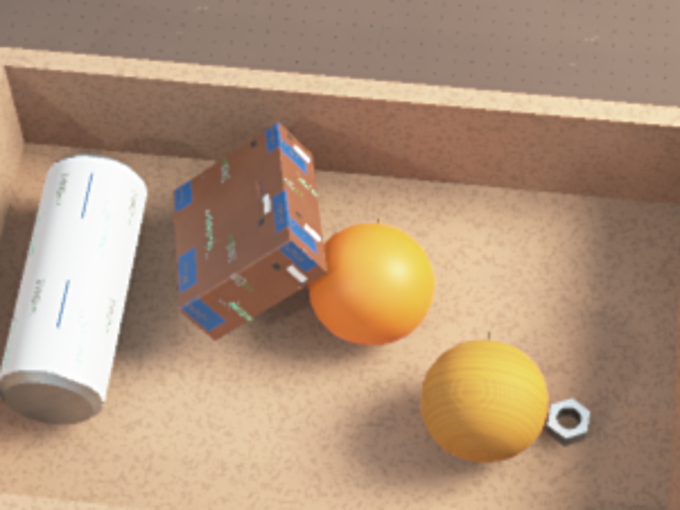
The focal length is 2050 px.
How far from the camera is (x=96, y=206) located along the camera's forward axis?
1.04m

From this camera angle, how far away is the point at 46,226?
3.398 ft

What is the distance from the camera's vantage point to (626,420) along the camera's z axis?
1.03 metres

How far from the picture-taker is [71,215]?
1033mm

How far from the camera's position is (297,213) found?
1008mm

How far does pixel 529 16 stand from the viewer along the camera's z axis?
3.812ft

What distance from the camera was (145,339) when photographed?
3.464ft

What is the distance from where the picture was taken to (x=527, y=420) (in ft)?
3.21
